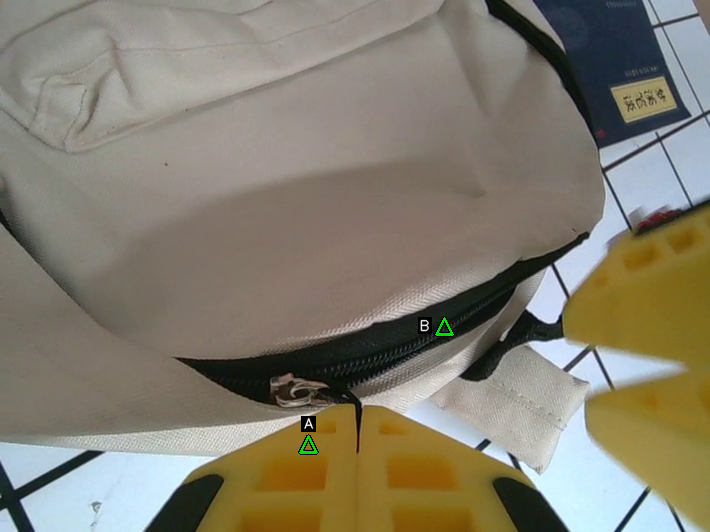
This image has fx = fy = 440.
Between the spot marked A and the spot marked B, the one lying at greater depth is the spot marked B.
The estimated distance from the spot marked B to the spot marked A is 2.8 inches.
